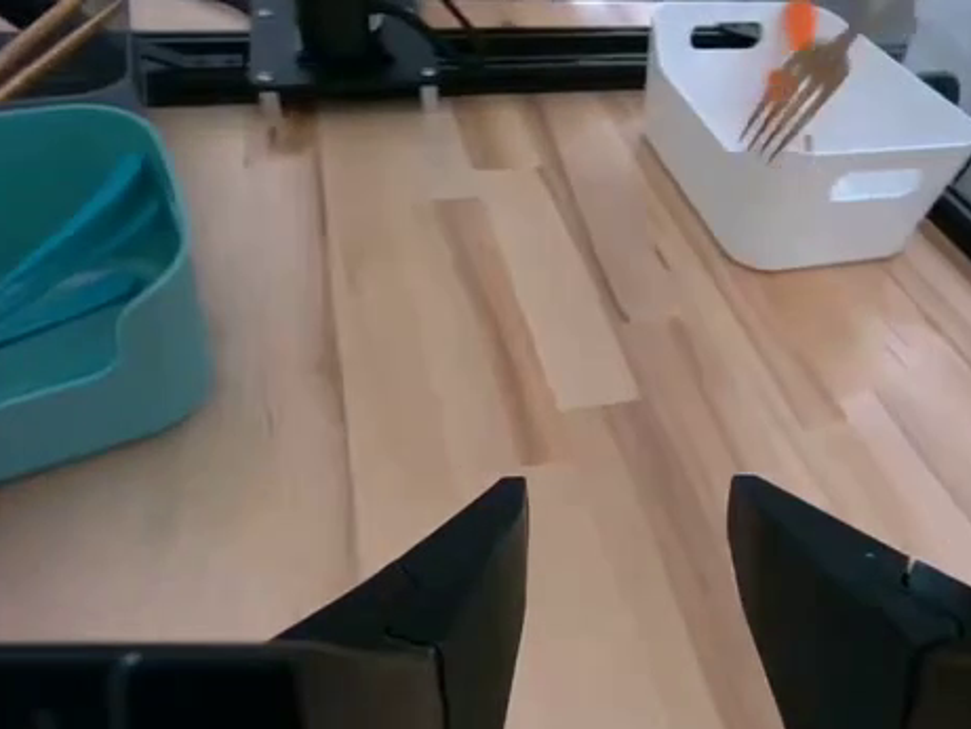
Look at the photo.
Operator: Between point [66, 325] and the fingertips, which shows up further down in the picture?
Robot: In the picture, the fingertips appear further down.
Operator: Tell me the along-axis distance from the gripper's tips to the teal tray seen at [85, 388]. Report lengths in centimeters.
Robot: The teal tray seen at [85, 388]: 12.4 cm.
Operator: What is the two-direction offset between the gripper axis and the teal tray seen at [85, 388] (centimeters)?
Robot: Move the gripper 18.1 cm to the left and 2.9 cm down.
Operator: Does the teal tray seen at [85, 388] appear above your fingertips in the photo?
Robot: Yes.
